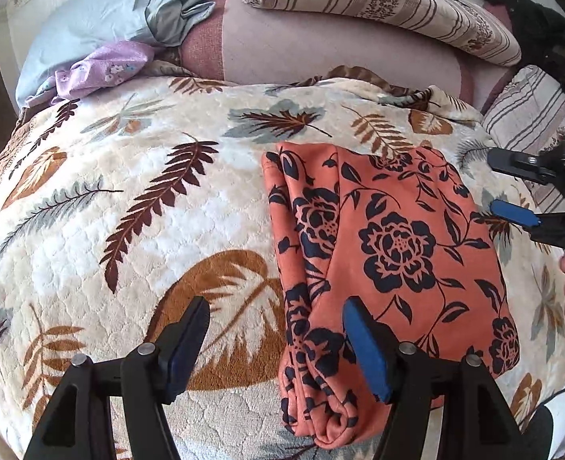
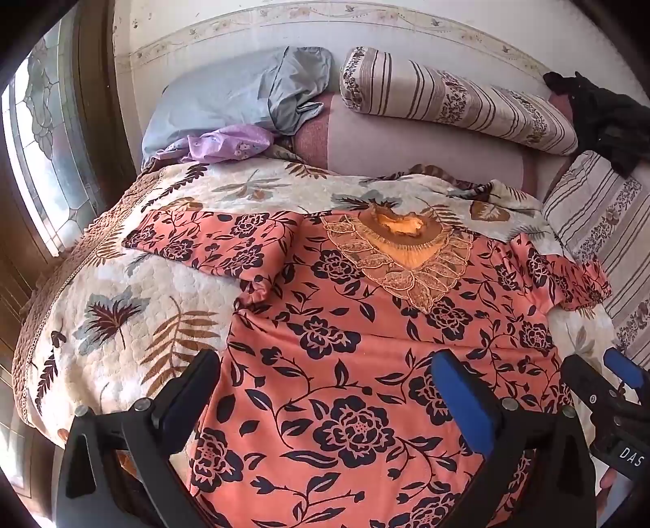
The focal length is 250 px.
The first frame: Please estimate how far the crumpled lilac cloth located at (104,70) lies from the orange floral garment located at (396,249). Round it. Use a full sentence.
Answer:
The crumpled lilac cloth located at (104,70) and the orange floral garment located at (396,249) sit about 21 in from each other.
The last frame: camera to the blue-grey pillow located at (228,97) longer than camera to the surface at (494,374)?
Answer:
yep
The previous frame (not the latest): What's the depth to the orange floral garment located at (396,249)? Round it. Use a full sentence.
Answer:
The camera is separated from the orange floral garment located at (396,249) by 7 in.
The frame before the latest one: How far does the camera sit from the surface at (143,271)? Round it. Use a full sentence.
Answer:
Along the camera's viewing axis, the surface at (143,271) is 7 in out.
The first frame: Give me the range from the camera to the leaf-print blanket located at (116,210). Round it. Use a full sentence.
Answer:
The range from the camera to the leaf-print blanket located at (116,210) is 9 in.
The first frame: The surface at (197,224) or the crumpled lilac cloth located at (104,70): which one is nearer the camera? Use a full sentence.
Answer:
Between the surface at (197,224) and the crumpled lilac cloth located at (104,70), the lens is nearest to the surface at (197,224).
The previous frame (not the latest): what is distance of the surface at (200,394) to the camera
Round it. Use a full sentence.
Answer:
Along the camera's viewing axis, the surface at (200,394) is 5 in out.
